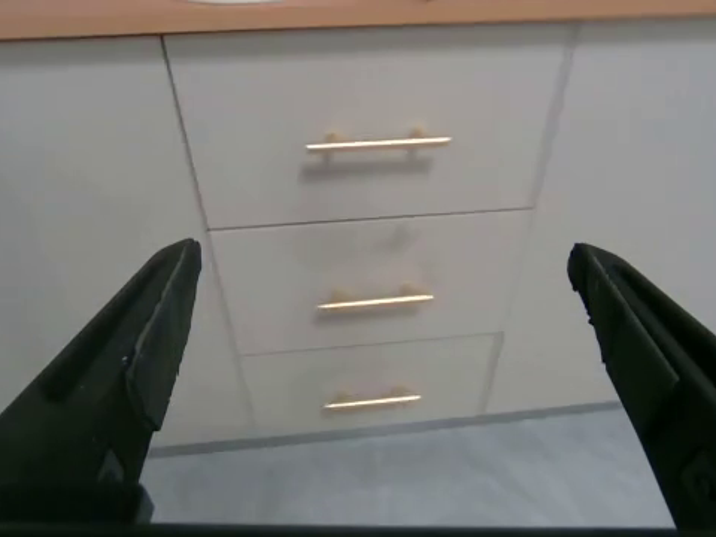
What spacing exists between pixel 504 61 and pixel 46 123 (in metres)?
0.489

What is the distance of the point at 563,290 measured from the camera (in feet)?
2.518

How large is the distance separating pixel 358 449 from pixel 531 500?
31.6 centimetres

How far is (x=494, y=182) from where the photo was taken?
2.061ft

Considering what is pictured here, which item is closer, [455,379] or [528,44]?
[528,44]

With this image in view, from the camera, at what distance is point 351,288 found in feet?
2.319

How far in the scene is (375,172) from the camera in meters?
0.593

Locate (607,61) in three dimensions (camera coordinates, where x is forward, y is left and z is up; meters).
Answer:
(0.553, -0.283, 0.235)

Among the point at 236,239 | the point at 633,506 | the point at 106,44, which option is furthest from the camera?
the point at 633,506

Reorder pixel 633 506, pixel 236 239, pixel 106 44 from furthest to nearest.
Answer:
1. pixel 633 506
2. pixel 236 239
3. pixel 106 44

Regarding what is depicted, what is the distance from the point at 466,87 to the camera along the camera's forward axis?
0.544 meters

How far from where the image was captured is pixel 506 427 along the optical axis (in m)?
0.972

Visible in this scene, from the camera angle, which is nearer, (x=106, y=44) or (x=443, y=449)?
(x=106, y=44)

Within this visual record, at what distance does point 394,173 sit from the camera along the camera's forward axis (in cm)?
59.8

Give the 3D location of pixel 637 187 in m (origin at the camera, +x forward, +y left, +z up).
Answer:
(0.667, -0.380, 0.111)

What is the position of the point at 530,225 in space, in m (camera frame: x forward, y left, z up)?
(0.681, -0.238, 0.060)

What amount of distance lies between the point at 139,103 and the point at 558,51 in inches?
17.85

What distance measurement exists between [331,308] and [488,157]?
299 millimetres

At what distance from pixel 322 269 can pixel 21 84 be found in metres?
0.392

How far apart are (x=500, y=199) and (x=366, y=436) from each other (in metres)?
0.548

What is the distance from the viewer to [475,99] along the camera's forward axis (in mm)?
554

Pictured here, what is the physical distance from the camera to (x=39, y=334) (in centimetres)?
68.3
